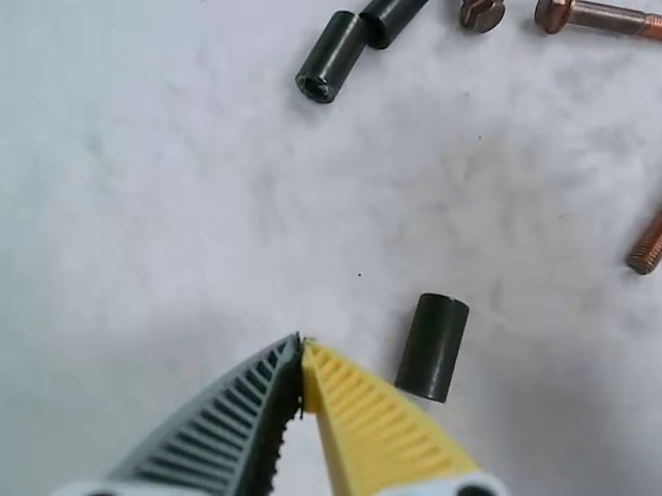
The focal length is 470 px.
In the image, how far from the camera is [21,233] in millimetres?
176

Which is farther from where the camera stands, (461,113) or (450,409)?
(461,113)

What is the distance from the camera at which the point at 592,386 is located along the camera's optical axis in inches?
6.48

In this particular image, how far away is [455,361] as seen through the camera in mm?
157

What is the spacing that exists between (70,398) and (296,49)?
0.159 metres

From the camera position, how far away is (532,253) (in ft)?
0.580

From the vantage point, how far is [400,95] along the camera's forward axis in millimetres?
193

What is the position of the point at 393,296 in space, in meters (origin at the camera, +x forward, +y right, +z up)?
(0.171, 0.022, -0.017)

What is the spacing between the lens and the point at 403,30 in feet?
0.659

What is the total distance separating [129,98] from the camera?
191 mm

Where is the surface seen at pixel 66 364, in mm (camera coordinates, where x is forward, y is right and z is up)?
(163, -93, -40)

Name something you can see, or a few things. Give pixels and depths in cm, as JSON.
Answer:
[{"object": "loose sleeve", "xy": [433, 346], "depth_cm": 15.4}]

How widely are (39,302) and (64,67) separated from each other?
0.321ft

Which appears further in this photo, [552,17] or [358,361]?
[552,17]

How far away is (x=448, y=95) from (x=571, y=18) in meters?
0.063

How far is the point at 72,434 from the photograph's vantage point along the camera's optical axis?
157 mm

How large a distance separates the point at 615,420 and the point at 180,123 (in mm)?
195
